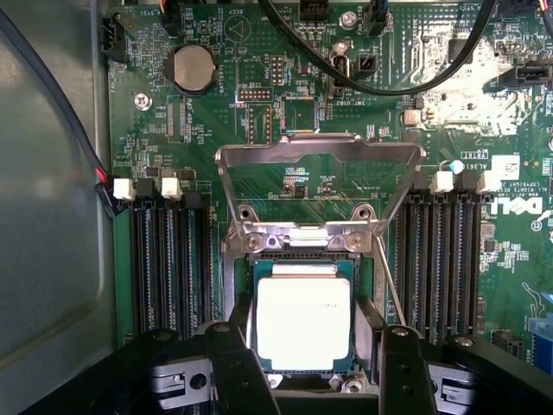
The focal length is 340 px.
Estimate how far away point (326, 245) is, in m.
0.155
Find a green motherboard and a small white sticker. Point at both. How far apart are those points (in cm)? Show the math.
Green motherboard: at (480, 121), depth ~ 15.7 cm
Small white sticker: at (505, 164), depth ~ 15.8 cm
Difference in the image plane ~ 2.4 cm
Depth difference = 15.8 - 15.7 = 0.1 cm
Distance = sqrt(difference in the image plane**2 + depth difference**2) = sqrt(2.4**2 + 0.1**2) = 2.4 cm
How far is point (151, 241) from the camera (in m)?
0.159
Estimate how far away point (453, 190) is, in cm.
14.5
